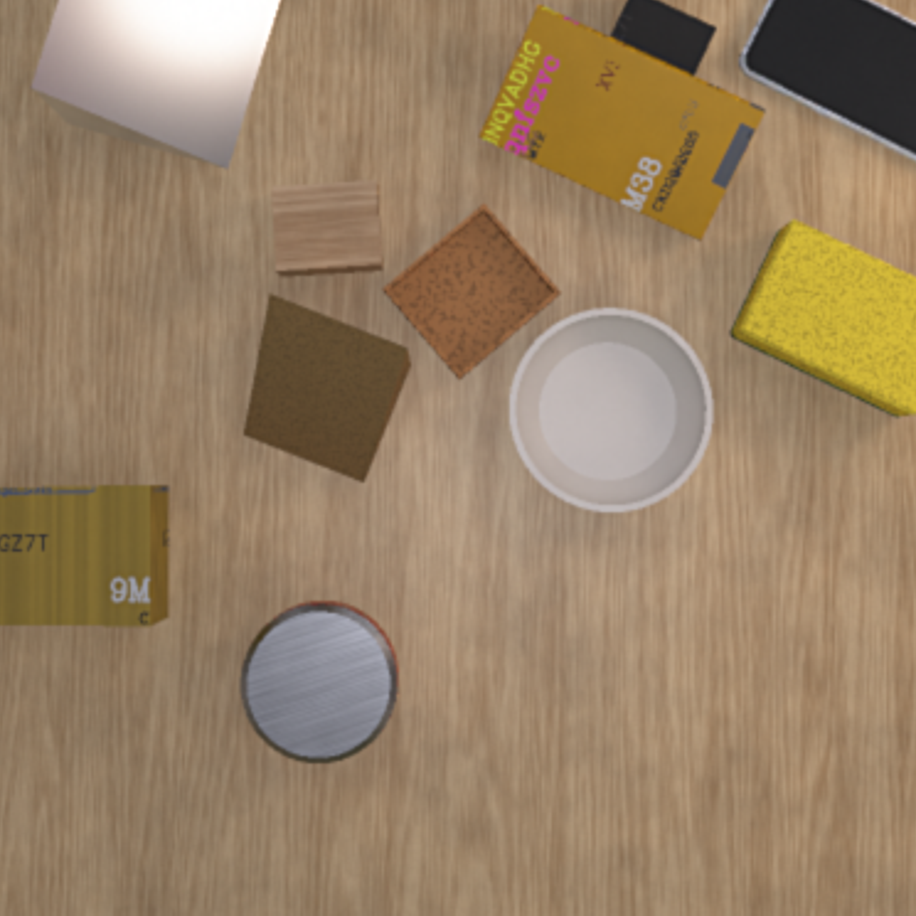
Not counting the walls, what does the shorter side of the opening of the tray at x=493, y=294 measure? Approx. 6.2 cm
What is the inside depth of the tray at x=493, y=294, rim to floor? Approx. 0.9 cm
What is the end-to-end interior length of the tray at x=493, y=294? Approx. 7.0 cm
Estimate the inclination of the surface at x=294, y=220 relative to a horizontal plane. Approx. 0°
